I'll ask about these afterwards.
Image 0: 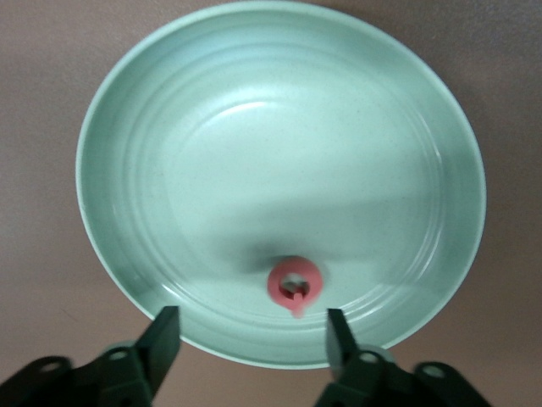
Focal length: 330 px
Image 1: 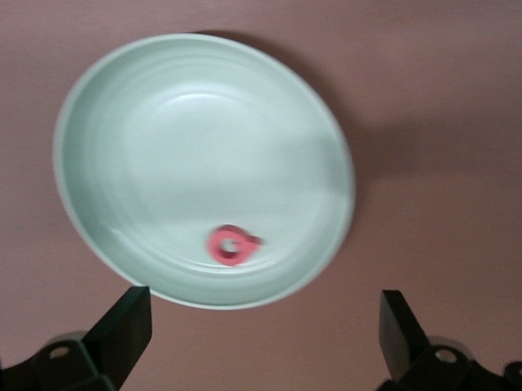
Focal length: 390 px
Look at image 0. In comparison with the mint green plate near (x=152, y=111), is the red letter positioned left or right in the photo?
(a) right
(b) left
a
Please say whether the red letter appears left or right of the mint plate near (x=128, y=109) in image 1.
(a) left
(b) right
b
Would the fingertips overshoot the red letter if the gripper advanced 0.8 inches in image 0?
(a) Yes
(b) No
b
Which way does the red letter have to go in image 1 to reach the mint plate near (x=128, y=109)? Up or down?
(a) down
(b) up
b
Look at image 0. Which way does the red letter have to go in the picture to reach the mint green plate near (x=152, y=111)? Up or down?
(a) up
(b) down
a
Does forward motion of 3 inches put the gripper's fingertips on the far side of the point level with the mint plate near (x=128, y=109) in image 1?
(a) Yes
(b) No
b
